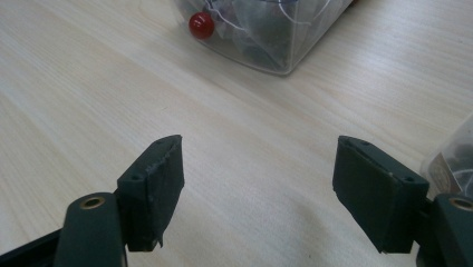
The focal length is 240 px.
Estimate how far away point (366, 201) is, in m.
0.077
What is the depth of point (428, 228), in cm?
6.3
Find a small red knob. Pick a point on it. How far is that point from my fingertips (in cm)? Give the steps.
Where the fingertips would meet: pixel (255, 147), depth ≈ 11.2 cm
Small red knob: pixel (201, 21), depth ≈ 15.8 cm
Ahead = object depth − fingertip depth = 15.8 − 11.2 = 4.6 cm
Right of the fingertips ≈ -3.2 cm
Down from the fingertips ≈ -8.0 cm
Straight-line distance = √(ahead² + right² + down²) = √(4.6² + (-3.2)² + (-8.0)²) = 9.8 cm
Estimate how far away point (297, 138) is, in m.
0.149
